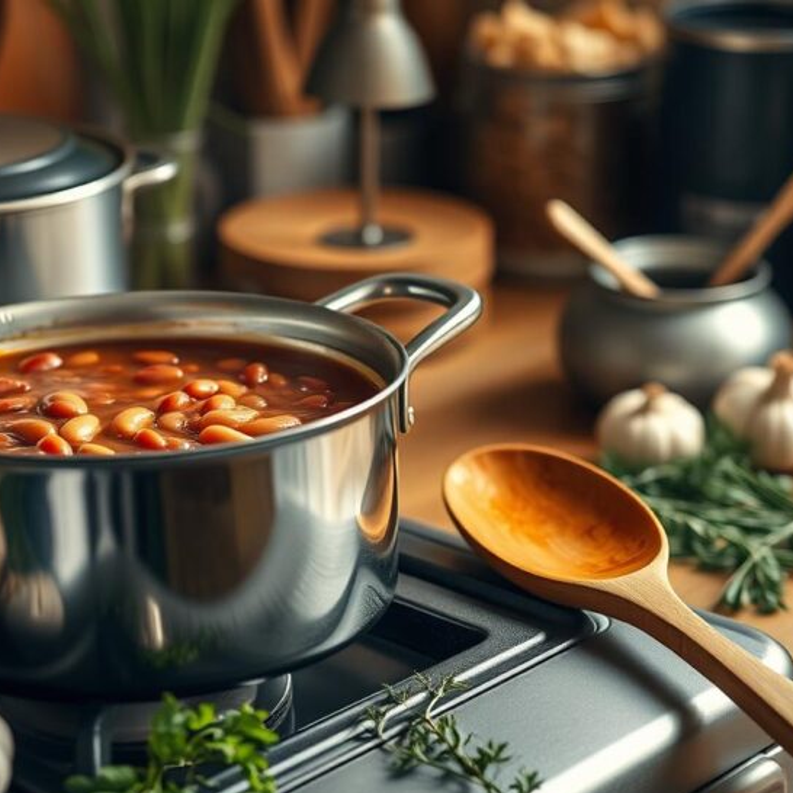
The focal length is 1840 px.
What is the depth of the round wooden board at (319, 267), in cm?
160.4
